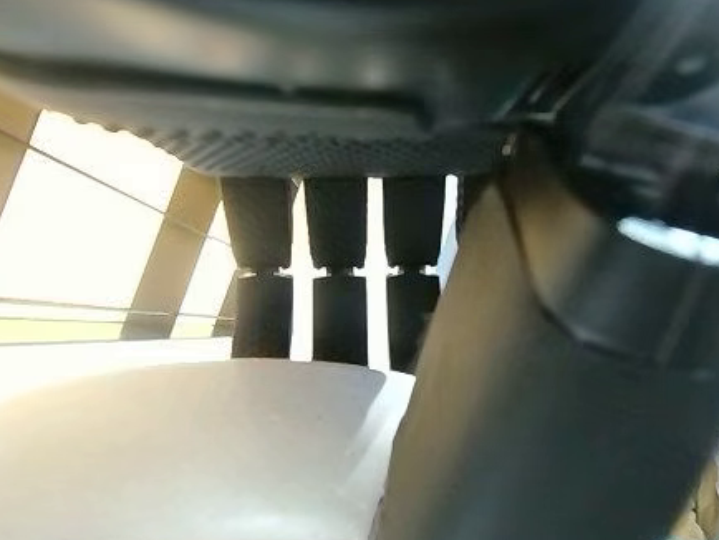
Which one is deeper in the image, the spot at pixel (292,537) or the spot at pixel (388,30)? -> The spot at pixel (292,537).
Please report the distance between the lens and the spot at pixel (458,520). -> 2.4in.
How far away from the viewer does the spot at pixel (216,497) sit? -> 3.1in.
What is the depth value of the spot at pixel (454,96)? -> 2.2in.
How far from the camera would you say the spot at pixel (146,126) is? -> 2.7in.
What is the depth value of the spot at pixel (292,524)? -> 3.0in.
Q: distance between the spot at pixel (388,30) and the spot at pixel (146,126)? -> 1.4in.
